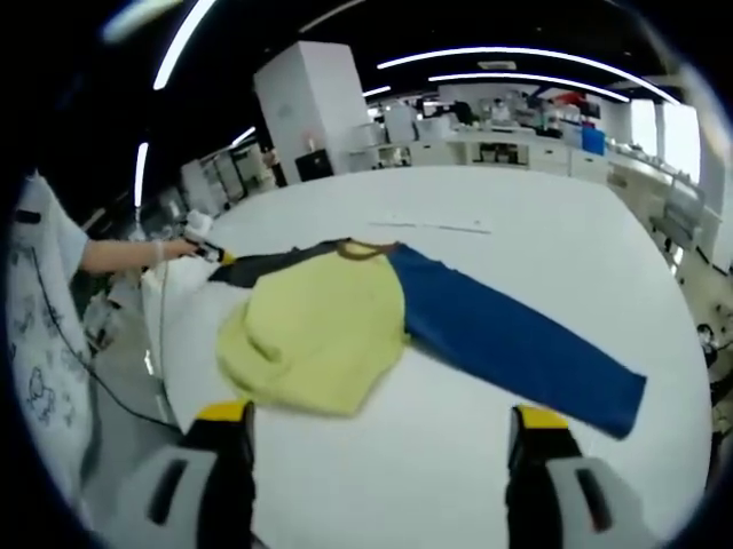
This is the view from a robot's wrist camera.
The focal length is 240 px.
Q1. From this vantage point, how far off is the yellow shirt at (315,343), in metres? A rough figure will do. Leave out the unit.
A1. 0.30

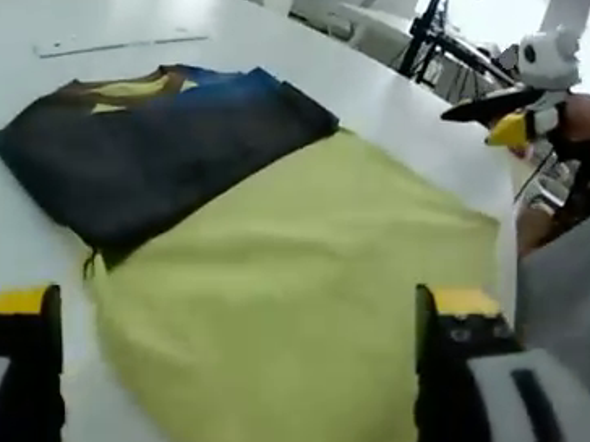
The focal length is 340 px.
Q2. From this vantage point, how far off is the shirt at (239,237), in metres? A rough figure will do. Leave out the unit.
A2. 0.23

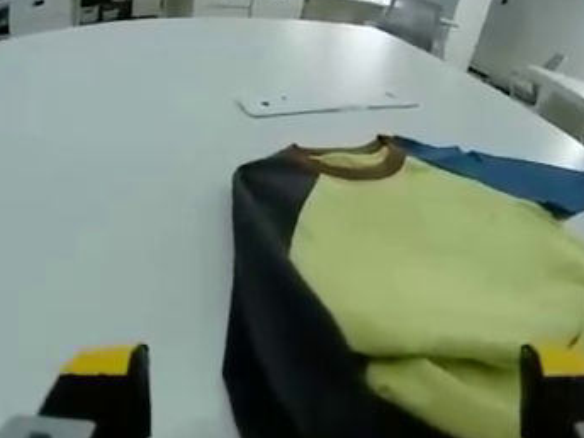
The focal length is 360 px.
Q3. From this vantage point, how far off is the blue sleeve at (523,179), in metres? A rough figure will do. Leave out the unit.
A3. 0.41

